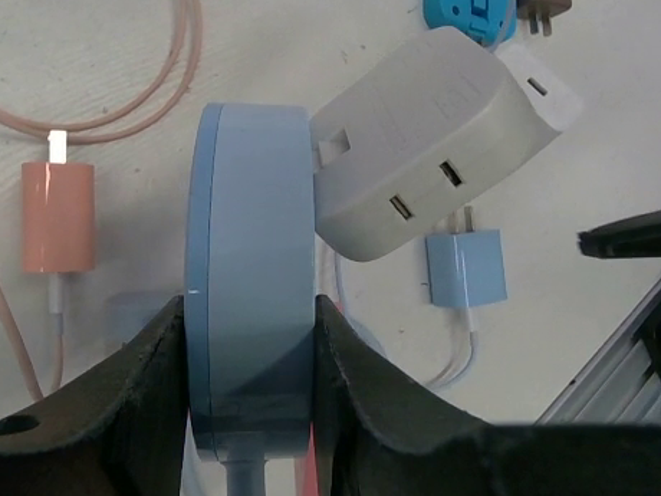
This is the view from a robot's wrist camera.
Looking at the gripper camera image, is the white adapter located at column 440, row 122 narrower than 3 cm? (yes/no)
no
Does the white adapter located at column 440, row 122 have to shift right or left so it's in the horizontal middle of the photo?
left
